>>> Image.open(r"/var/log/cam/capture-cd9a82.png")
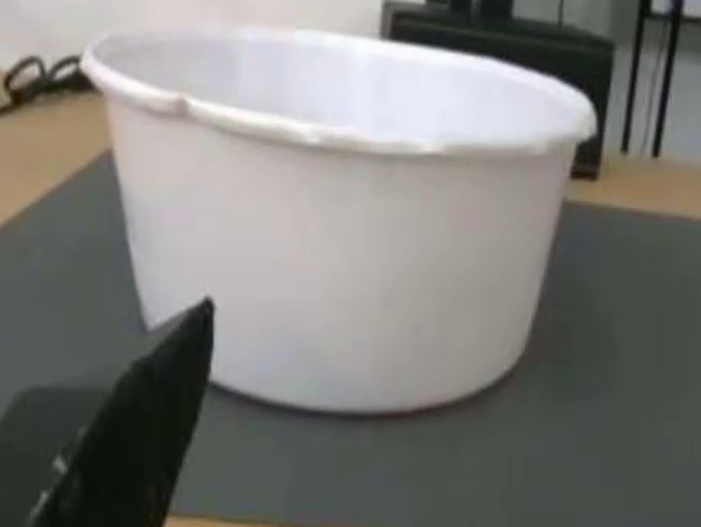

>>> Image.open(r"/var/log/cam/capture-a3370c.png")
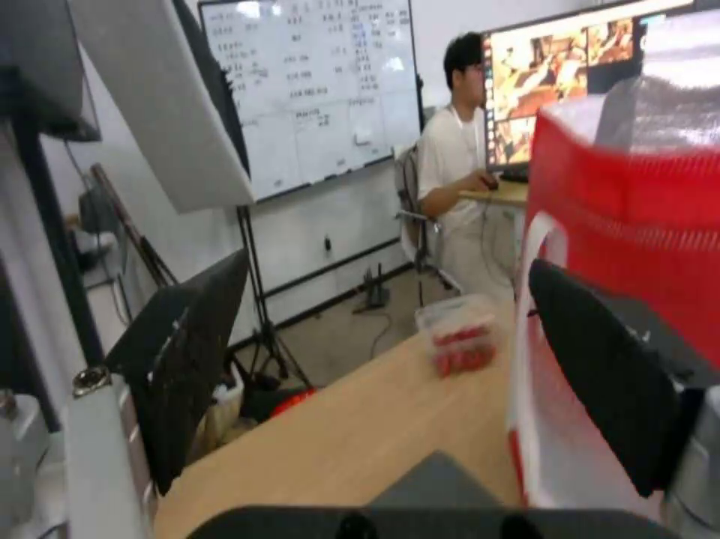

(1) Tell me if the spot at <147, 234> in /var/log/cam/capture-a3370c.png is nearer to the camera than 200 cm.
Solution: no
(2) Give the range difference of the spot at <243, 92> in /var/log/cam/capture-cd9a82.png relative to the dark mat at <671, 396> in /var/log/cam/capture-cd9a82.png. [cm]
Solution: Depth difference is 11.2 cm.
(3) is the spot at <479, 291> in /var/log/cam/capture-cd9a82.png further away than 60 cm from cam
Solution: no
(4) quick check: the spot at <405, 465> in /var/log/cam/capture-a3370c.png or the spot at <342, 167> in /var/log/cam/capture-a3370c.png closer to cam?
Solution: The closer one is the spot at <405, 465> in /var/log/cam/capture-a3370c.png.
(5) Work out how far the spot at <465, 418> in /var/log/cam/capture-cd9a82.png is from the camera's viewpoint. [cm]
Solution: The spot at <465, 418> in /var/log/cam/capture-cd9a82.png sits about 31.5 cm away.
